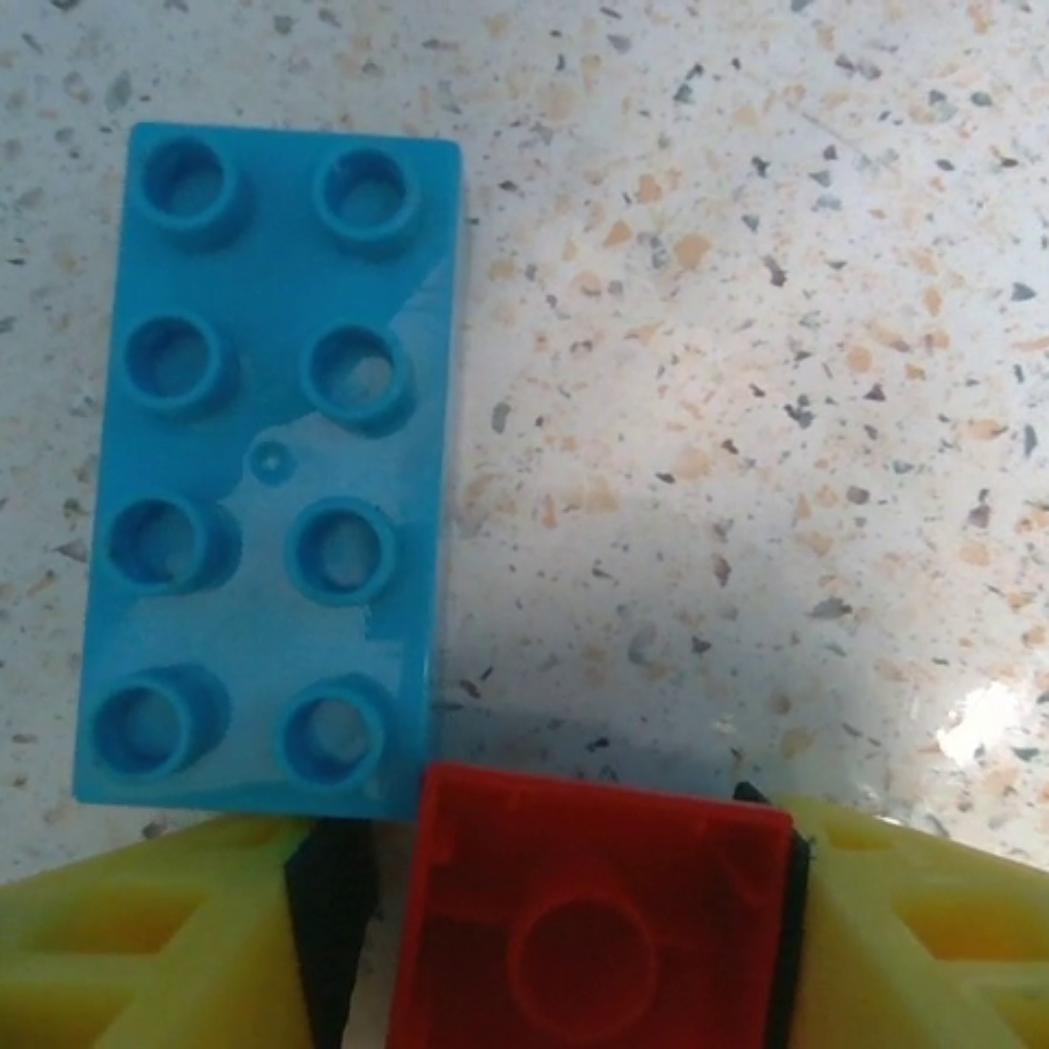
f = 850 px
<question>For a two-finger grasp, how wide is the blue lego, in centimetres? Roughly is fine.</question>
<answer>3 cm</answer>
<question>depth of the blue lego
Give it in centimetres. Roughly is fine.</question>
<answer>8 cm</answer>
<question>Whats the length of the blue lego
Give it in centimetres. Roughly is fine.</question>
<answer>6 cm</answer>
